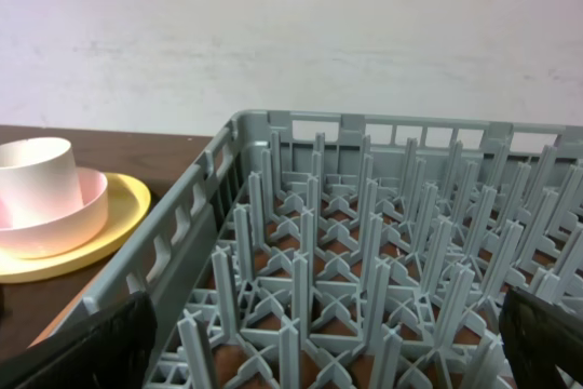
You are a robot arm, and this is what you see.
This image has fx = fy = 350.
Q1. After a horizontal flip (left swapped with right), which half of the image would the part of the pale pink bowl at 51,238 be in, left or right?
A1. right

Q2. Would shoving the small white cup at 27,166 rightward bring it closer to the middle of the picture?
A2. yes

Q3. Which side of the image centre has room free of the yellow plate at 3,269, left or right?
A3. right

